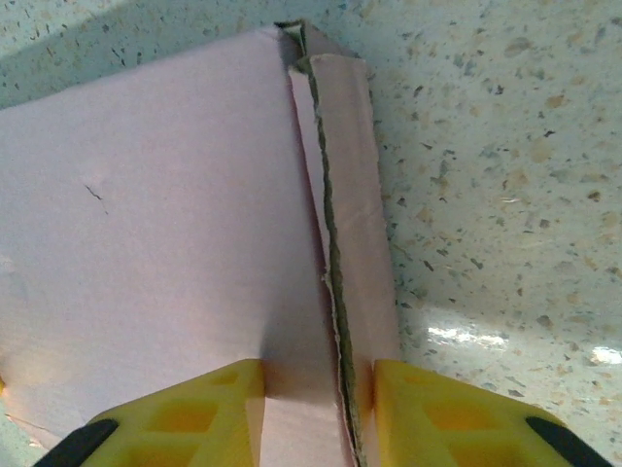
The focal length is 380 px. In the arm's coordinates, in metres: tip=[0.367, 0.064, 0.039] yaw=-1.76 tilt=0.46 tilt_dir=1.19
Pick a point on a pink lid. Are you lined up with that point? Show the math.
Pink lid: at (155, 224)
Going straight down, the gripper lands at: (318, 378)
Error right in the image ≈ -0.043 m
Error up in the image ≈ 0.035 m
Image right, in the arm's axes = (cos(yaw), sin(yaw)) = (cos(-1.76), sin(-1.76)) = (-0.188, -0.982)
Image up, in the arm's axes = (-sin(yaw), cos(yaw)) = (0.982, -0.188)
Move = error right × image right + error up × image up = -0.043 × (-0.188, -0.982) + 0.035 × (0.982, -0.188) = (0.042, 0.036) m
Target = tip + move = (0.367, 0.064) + (0.042, 0.036) = (0.409, 0.100) m
Length of the move = √(0.042² + 0.036²) = 0.055 m
Lined up (within 0.02 m)? 0.055 ≥ 0.02, so no
